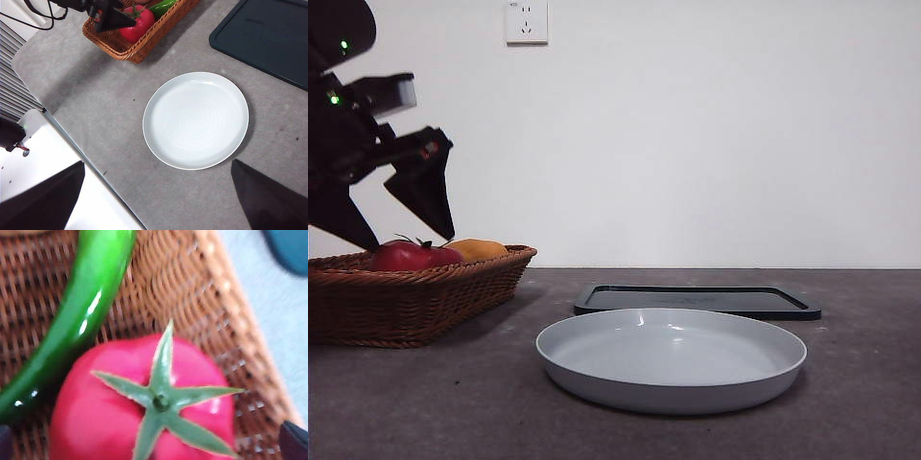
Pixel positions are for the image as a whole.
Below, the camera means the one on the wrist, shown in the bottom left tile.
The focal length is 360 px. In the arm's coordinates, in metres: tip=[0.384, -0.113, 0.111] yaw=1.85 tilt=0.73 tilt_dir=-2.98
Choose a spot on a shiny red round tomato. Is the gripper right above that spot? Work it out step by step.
Shiny red round tomato: pixel (143, 434)
Going straight down, the gripper lands at: (149, 434)
Error right in the image: about -0.002 m
Error up in the image: about 0.000 m
Image right, in the arm's axes = (cos(yaw), sin(yaw)) = (cos(1.85), sin(1.85)) = (-0.276, 0.961)
Image up, in the arm's axes = (-sin(yaw), cos(yaw)) = (-0.961, -0.276)
Move = error right * image right + error up * image up = -0.002 * (-0.276, 0.961) + 0.000 * (-0.961, -0.276) = (0.001, -0.002) m
Goal = tip + move = (0.384, -0.113) + (0.001, -0.002) = (0.385, -0.115) m
Length of the move = sqrt(0.001^2 + (-0.002)^2) = 0.002 m
Lined up (within 0.02 m)? 0.002 < 0.02, so yes
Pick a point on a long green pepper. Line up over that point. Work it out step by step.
Long green pepper: pixel (58, 338)
Going straight down, the gripper lands at: (149, 434)
Error right in the image: about -0.040 m
Error up in the image: about 0.051 m
Image right, in the arm's axes = (cos(yaw), sin(yaw)) = (cos(1.85), sin(1.85)) = (-0.276, 0.961)
Image up, in the arm's axes = (-sin(yaw), cos(yaw)) = (-0.961, -0.276)
Move = error right * image right + error up * image up = -0.040 * (-0.276, 0.961) + 0.051 * (-0.961, -0.276) = (-0.038, -0.053) m
Goal = tip + move = (0.384, -0.113) + (-0.038, -0.053) = (0.346, -0.166) m
Length of the move = sqrt((-0.038)^2 + (-0.053)^2) = 0.065 m
Already lined up (within 0.02 m)? 0.065 >= 0.02, so no
